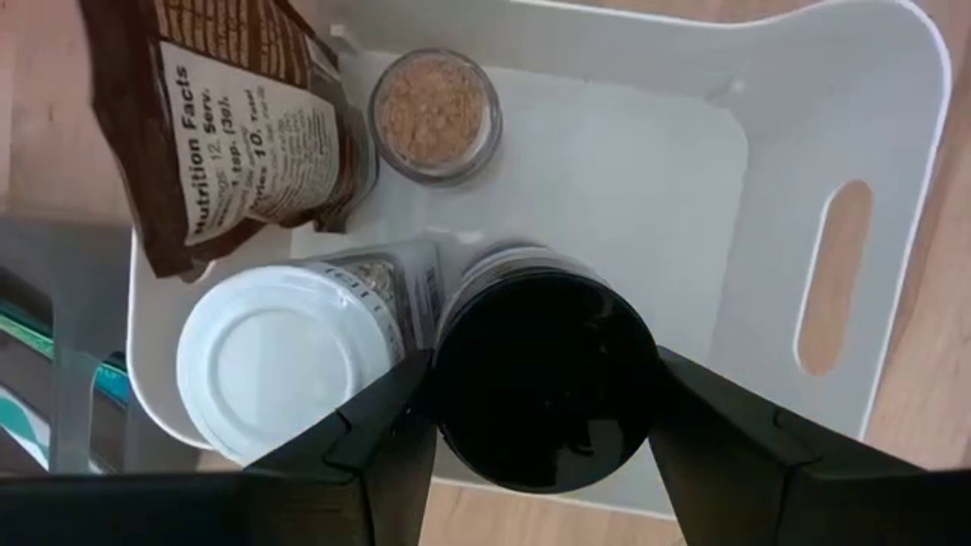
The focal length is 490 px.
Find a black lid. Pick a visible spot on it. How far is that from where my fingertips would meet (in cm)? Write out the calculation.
Where the fingertips would meet: at (535, 364), depth ≈ 11.0 cm
Black lid: at (545, 381), depth ≈ 8.9 cm
Forward = object depth - fingertip depth = 8.9 - 11.0 = -2.1 cm
Right of the fingertips ≈ 0.0 cm
Down from the fingertips ≈ 0.0 cm
Straight-line distance = sqrt(forward^2 + right^2 + down^2) = sqrt((-2.1)^2 + 0.0^2 + 0.0^2) = 2.1 cm
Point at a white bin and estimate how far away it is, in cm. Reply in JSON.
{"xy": [789, 138], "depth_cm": 17.3}
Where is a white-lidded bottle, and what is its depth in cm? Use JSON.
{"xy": [281, 361], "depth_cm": 9.6}
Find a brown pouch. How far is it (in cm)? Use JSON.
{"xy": [229, 122], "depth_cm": 10.8}
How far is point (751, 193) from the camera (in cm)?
19.3
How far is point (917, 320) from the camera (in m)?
0.20
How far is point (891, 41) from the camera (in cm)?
12.3
